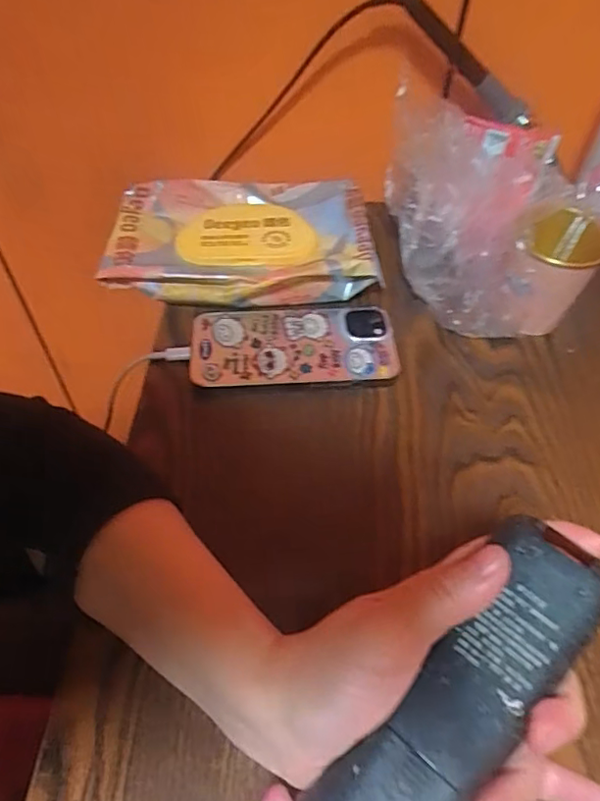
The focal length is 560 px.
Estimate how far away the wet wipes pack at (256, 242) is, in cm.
46.3
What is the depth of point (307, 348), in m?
0.409
